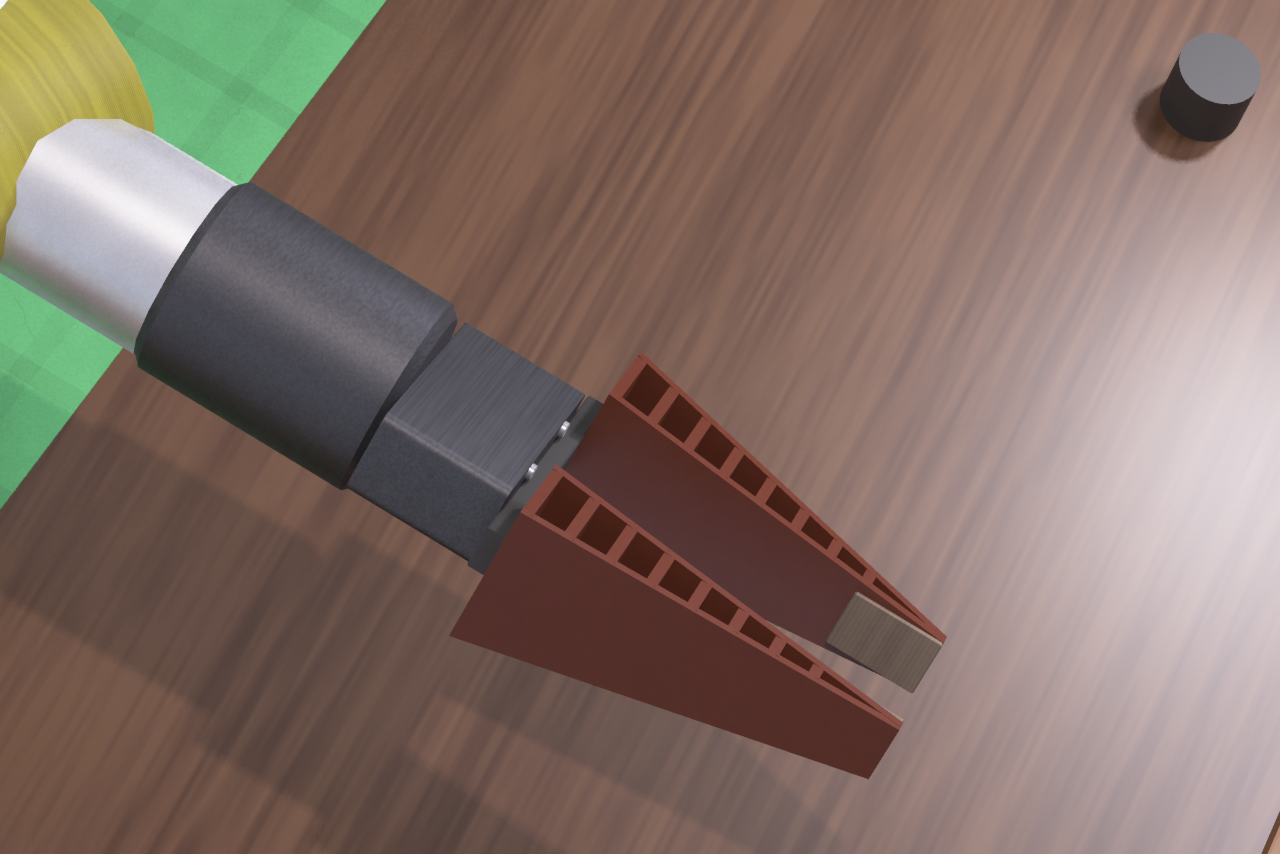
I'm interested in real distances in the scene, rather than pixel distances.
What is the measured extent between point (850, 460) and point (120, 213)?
0.331 metres

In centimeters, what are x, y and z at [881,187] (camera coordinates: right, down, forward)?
(7.8, -7.7, 171.1)

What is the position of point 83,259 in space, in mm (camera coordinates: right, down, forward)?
(-148, -44, 1408)

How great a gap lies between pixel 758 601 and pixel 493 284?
24.3 cm

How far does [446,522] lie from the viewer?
4.569ft

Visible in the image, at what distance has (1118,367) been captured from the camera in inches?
66.71

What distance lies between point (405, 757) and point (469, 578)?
65 millimetres

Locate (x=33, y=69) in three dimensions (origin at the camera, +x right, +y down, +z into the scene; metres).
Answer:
(-0.161, -0.095, 1.408)

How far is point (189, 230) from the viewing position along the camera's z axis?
1.406 meters

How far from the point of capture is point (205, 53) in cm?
168.5

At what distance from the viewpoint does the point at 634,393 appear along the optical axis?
4.846ft

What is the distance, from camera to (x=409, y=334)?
55.28 inches

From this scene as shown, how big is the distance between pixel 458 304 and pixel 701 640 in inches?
12.02

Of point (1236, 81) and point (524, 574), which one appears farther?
point (1236, 81)

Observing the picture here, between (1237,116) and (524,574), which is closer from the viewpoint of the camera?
(524,574)

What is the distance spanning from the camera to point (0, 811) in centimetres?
154.1

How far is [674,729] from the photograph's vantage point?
1598 mm

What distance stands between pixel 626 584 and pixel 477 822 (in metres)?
0.219

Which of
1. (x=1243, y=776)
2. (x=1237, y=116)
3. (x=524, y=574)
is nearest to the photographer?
(x=524, y=574)

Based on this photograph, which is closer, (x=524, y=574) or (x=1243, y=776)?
(x=524, y=574)

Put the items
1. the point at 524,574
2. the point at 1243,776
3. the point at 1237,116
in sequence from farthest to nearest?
the point at 1237,116
the point at 1243,776
the point at 524,574

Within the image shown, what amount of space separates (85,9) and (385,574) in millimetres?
253

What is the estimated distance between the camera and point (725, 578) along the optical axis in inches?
57.25
